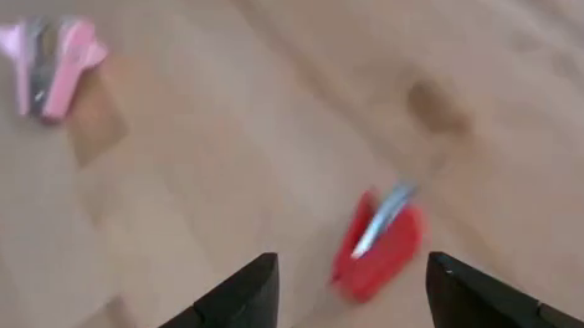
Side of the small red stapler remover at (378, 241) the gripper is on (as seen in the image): left
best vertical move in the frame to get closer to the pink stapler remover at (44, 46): up
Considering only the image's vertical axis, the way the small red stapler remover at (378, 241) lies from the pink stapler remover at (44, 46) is down.
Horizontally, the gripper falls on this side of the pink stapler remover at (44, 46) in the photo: right
